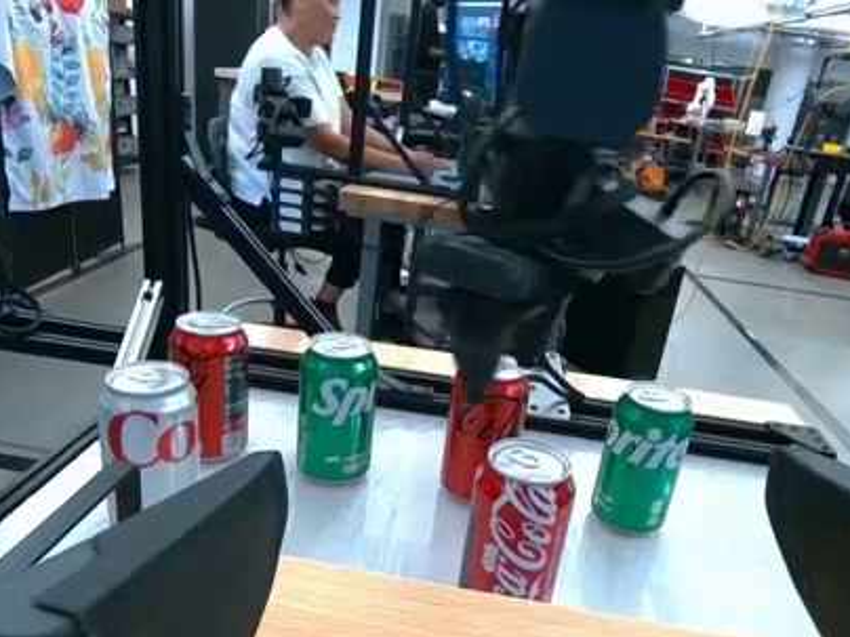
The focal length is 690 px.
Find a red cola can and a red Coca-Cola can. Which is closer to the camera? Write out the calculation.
Red cola can: at (207, 345), depth ≈ 57.0 cm
Red Coca-Cola can: at (524, 482), depth ≈ 42.5 cm
Depths: 42.5 < 57.0
Answer: red Coca-Cola can
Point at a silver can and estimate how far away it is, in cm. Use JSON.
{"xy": [146, 406], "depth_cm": 45.9}
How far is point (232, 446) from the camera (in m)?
0.616
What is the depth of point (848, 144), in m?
5.427
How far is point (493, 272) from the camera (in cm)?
32.9
